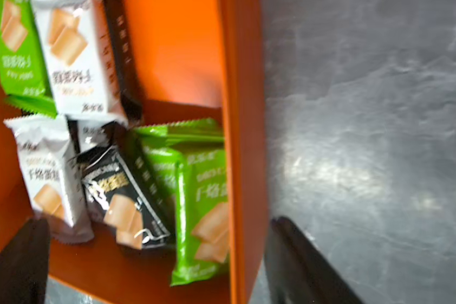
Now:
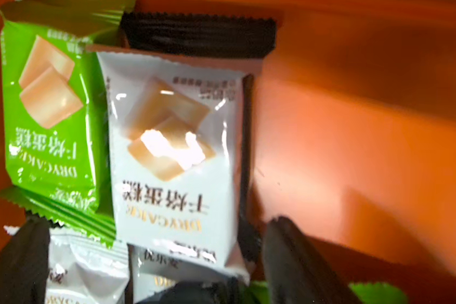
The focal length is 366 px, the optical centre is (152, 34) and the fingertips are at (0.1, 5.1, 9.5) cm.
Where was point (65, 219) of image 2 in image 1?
[32, 107]
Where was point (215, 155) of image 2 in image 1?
[88, 43]
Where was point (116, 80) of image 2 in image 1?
[39, 12]
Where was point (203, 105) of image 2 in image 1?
[76, 15]
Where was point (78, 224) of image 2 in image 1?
[39, 108]
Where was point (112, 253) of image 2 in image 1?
[59, 124]
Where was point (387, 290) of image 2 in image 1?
[206, 120]
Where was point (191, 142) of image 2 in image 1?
[76, 38]
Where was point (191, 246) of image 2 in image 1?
[91, 105]
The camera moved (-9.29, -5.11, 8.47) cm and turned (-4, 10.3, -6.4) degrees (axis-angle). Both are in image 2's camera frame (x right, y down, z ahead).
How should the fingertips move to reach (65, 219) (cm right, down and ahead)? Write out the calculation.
In image 1: (32, 107)
Lens distortion: small
Without the rotation = (32, 107) rotated by (4, -10.3, 6.4) degrees = (-51, 67)
Disparity in y = 67 - 219 = -152 px
Pixels from centre = 67 - 34 = 33 px
Depth = (focal length · move down - pixels from centre · move ahead) / disparity = (366 · (-5.11) - 33 · 8.47) / (-152) = (-1870.26 - 279.51) / (-152) = -2149.77 / (-152) = 14.1 cm
Right of the camera ≈ -3.3 cm
Down from the camera ≈ 6.7 cm
From the fingertips = (right, down, depth) - fingertips = (-3.3, 6.7, 14.1) - (0.1, 5.1, 9.5) = (-3.4, 1.6, 4.6) cm
Between the fingers? no
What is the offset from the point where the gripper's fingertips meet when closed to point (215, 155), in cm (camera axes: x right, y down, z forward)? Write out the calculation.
In image 1: (88, 43)
Lens distortion: small
Without the rotation = (88, 43) rotated by (4, -10.3, 6.4) degrees = (18, 6)
Disparity in x = 18 - 215 = -197 px
Pixels from centre = 18 - 152 = -134 px
Depth = (focal length · move right - pixels from centre · move ahead) / disparity = (366 · (-9.29) - (-134) · 8.47) / (-197) = (-3400.14 - (-1134.98)) / (-197) = -2265.16 / (-197) = 11.5 cm
Right of the camera ≈ 2.0 cm
Down from the camera ≈ 3.5 cm
From the fingertips = (right, down, depth) - fingertips = (2.0, 3.5, 11.5) - (0.1, 5.1, 9.5) = (1.9, -1.6, 2.0) cm
Between the fingers? no
